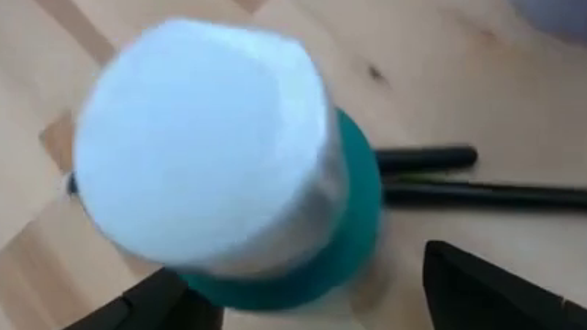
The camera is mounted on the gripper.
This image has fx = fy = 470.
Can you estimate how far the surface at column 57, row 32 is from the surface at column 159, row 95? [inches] It's about 6.2in.
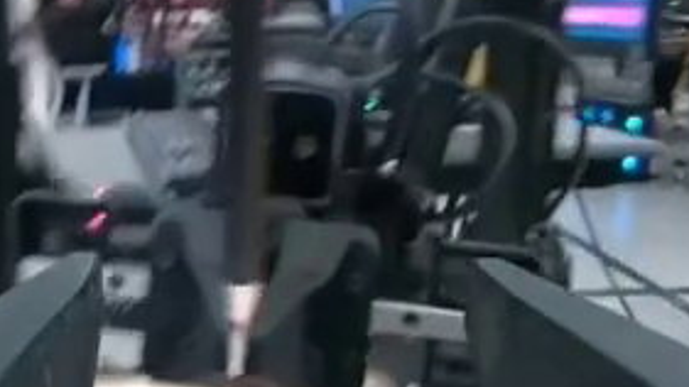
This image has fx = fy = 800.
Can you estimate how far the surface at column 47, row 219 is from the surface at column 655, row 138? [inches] It's about 202.0in.
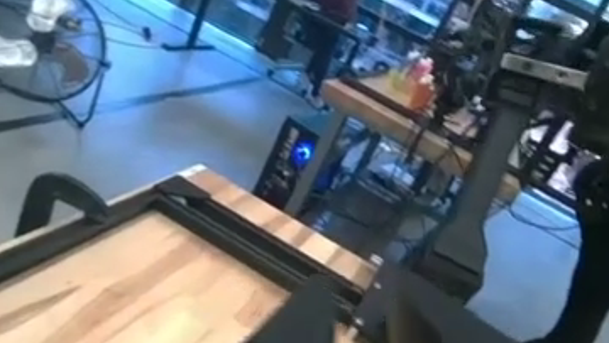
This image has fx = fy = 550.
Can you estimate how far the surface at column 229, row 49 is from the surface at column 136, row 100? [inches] It's about 60.9in.
